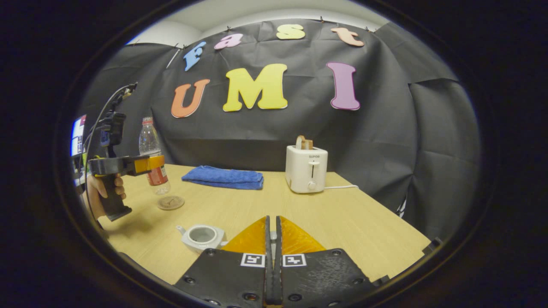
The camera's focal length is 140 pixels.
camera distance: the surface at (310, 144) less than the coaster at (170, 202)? No
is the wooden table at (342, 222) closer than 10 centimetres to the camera No
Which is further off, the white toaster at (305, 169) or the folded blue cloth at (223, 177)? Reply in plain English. The folded blue cloth is further.
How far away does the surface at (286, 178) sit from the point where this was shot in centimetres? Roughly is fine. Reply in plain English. Roughly 61 centimetres.
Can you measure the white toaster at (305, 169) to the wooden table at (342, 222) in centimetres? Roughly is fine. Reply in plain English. About 23 centimetres.
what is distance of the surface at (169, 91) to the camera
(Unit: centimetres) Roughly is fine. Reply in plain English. Somewhere near 77 centimetres.
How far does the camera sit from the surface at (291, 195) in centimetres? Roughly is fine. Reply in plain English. Depth: 47 centimetres.
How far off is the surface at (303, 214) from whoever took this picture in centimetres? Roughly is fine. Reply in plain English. Roughly 34 centimetres.
